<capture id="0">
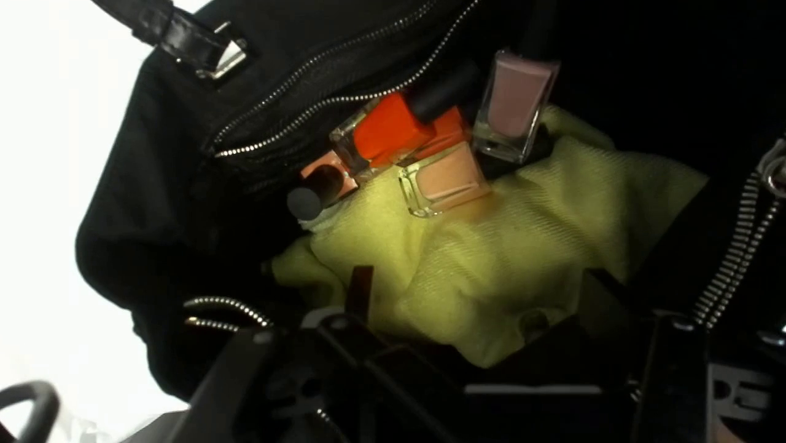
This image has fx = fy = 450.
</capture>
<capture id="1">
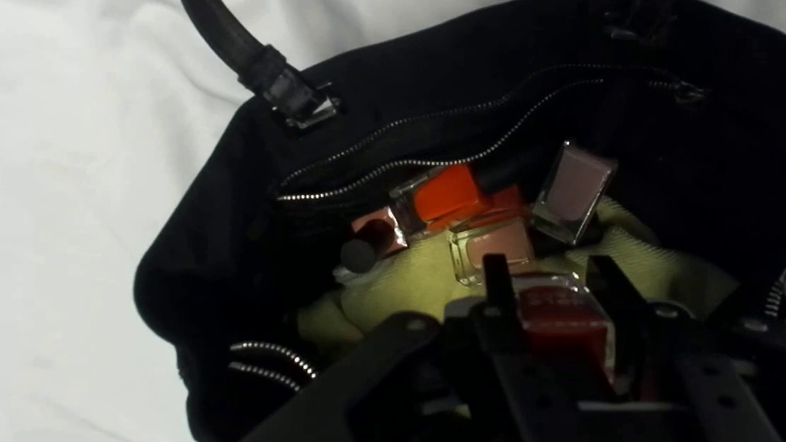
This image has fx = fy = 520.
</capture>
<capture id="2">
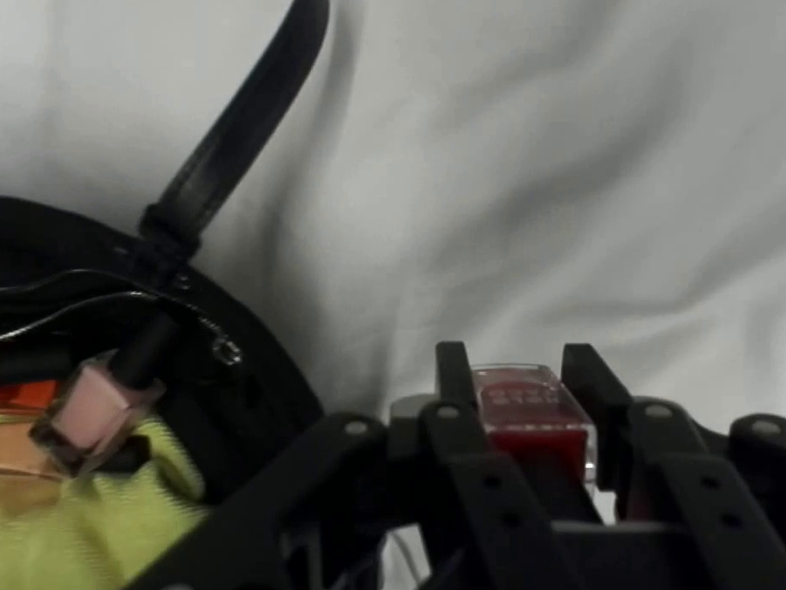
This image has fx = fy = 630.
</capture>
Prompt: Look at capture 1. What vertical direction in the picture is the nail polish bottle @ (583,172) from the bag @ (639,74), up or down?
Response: down

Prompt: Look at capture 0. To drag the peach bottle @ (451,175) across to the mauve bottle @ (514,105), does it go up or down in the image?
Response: up

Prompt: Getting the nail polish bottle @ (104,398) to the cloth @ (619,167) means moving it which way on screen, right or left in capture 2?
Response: right

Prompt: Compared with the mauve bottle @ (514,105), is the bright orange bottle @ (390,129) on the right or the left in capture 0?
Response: left

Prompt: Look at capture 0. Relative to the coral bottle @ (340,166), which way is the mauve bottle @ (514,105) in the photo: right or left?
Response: right

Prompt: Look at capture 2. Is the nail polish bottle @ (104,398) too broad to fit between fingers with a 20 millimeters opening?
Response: yes

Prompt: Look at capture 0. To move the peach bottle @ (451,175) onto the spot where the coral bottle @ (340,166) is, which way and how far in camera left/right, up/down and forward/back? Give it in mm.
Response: 57 to the left; 4 up; 6 back

